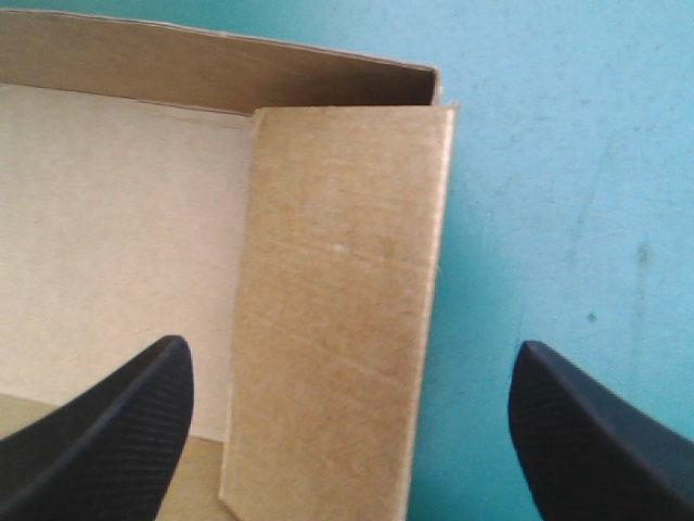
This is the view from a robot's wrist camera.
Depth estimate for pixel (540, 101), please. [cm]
About 25.5 cm
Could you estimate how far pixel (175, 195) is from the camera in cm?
About 28.4 cm
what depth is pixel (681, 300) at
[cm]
About 25.1 cm
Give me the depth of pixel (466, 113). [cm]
About 26.0 cm
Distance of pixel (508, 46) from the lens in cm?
About 25.5 cm
